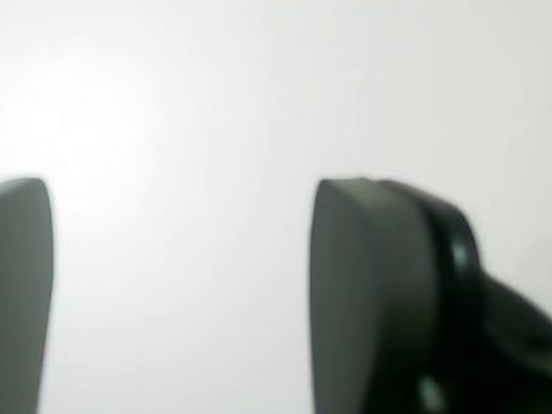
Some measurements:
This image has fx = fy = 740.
[request] Estimate the distance between the camera and point (115,207).
[reply] Point (115,207) appears at a camera distance of 18.7 cm.
[request] How distant is point (219,205) from point (494,260)?
[reply] The real-world distance between point (494,260) and point (219,205) is approximately 7.3 cm.
[request] Give an estimate of the distance between point (242,22) and point (115,207).
[reply] Going straight from point (242,22) to point (115,207) covers 6.9 cm.
